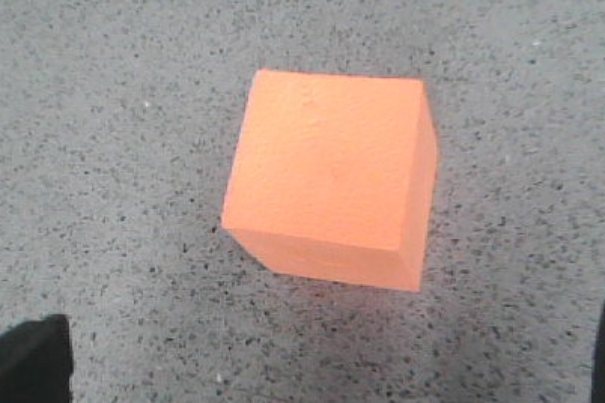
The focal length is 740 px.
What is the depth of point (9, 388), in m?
0.082
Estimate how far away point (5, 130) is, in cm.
35.1
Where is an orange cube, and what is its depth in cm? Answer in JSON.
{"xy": [334, 163], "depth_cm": 24.0}
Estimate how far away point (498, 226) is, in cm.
28.5
